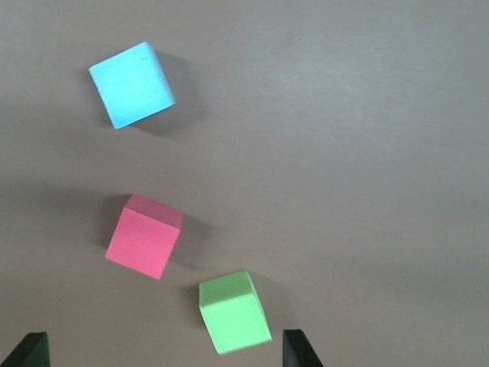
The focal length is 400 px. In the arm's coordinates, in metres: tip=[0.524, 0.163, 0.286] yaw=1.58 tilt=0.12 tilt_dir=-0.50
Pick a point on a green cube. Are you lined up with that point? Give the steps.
Green cube: pixel (234, 310)
Spot straight below the gripper: (195, 188)
Error right in the image ~ 0.042 m
Error up in the image ~ -0.115 m
Image right, in the arm's axes = (cos(yaw), sin(yaw)) = (cos(1.58), sin(1.58)) = (-0.009, 1.000)
Image up, in the arm's axes = (-sin(yaw), cos(yaw)) = (-1.000, -0.009)
Move = error right * image right + error up * image up = 0.042 * (-0.009, 1.000) + (-0.115) * (-1.000, -0.009) = (0.115, 0.043) m
Target = tip + move = (0.524, 0.163) + (0.115, 0.043) = (0.639, 0.206) m
Distance to move = sqrt(0.115**2 + 0.043**2) = 0.123 m
Lined up (within 0.02 m)? 0.123 >= 0.02, so no
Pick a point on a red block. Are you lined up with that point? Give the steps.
Red block: pixel (143, 237)
Spot straight below the gripper: (195, 188)
Error right in the image ~ -0.050 m
Error up in the image ~ -0.038 m
Image right, in the arm's axes = (cos(yaw), sin(yaw)) = (cos(1.58), sin(1.58)) = (-0.009, 1.000)
Image up, in the arm's axes = (-sin(yaw), cos(yaw)) = (-1.000, -0.009)
Move = error right * image right + error up * image up = -0.050 * (-0.009, 1.000) + (-0.038) * (-1.000, -0.009) = (0.038, -0.050) m
Target = tip + move = (0.524, 0.163) + (0.038, -0.050) = (0.562, 0.113) m
Distance to move = sqrt(0.038**2 + (-0.050)**2) = 0.063 m
Lined up (within 0.02 m)? 0.063 >= 0.02, so no
